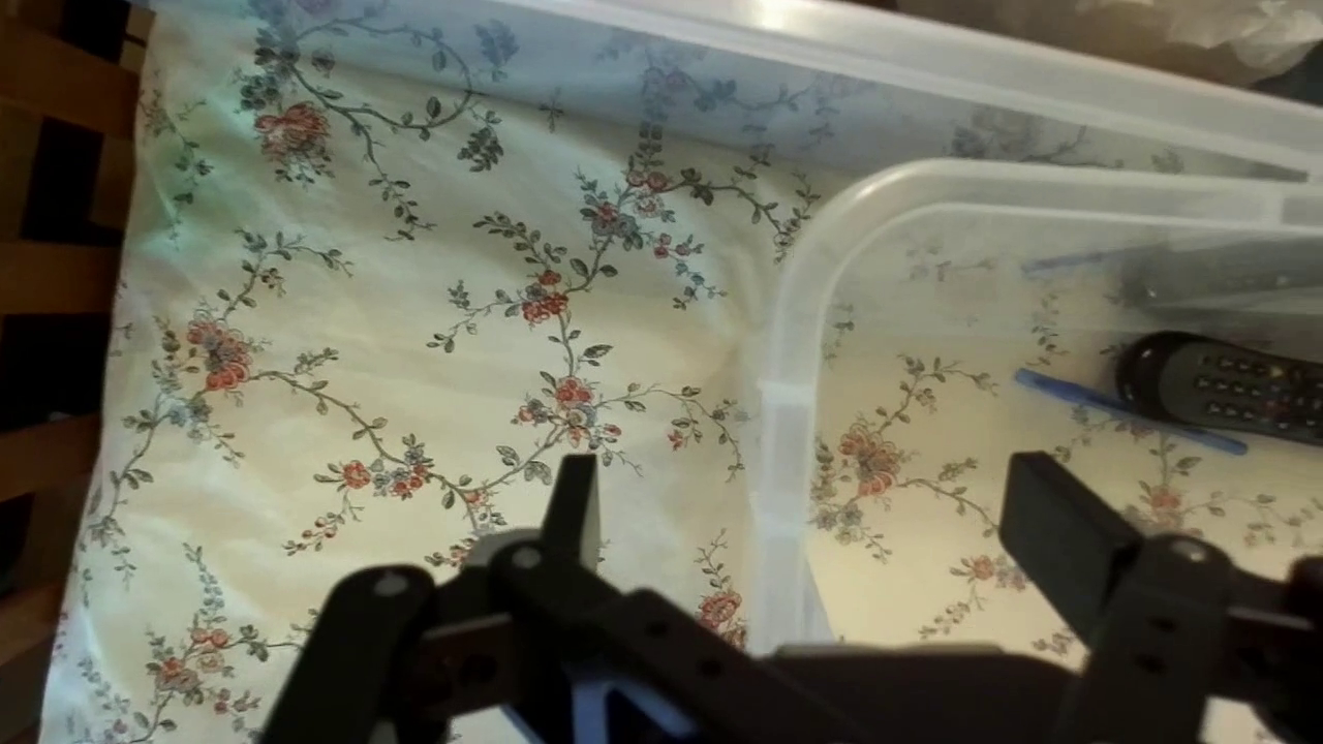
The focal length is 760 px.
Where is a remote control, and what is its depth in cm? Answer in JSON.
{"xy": [1231, 383], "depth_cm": 39.5}
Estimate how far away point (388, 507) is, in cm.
41.1
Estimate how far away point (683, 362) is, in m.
0.41
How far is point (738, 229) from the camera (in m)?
0.40
